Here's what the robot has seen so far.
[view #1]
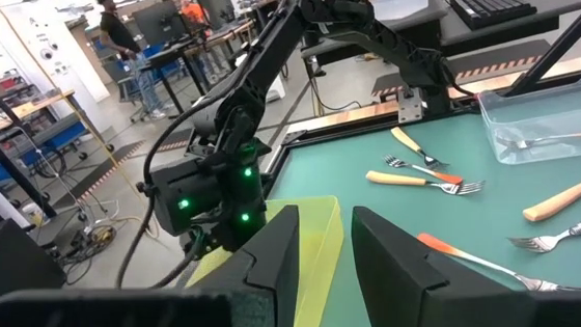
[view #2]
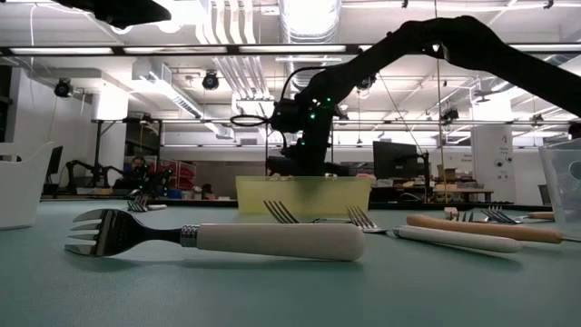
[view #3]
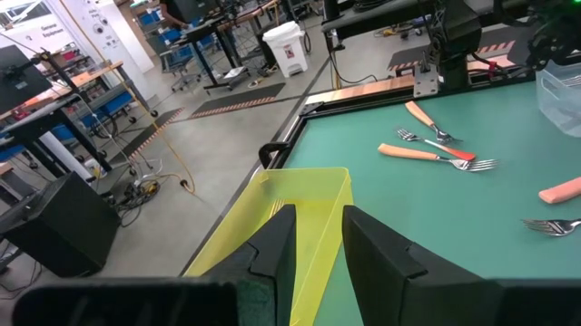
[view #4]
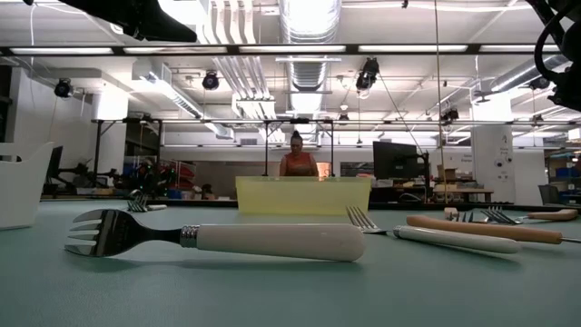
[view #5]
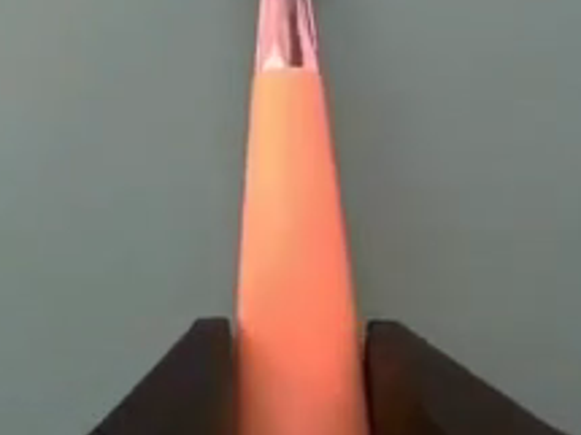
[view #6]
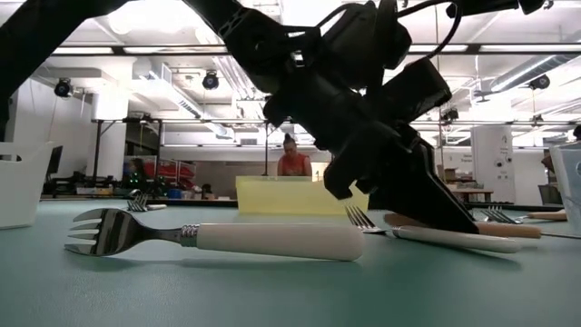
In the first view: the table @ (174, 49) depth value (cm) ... 456
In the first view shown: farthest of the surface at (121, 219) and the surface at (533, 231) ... surface at (121, 219)
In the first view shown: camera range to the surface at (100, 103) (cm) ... 584
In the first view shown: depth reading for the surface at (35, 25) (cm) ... 507
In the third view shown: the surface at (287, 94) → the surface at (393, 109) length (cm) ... 297
